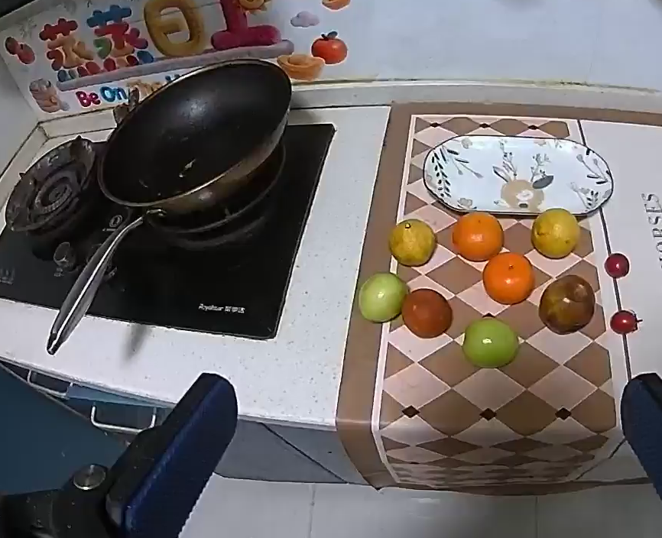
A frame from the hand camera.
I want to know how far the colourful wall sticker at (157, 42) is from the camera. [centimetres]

77.1 cm

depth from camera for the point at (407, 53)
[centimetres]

71.0 cm

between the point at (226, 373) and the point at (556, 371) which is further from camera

The point at (226, 373)

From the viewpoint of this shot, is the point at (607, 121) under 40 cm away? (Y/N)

N

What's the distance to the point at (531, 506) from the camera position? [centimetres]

101.2 cm

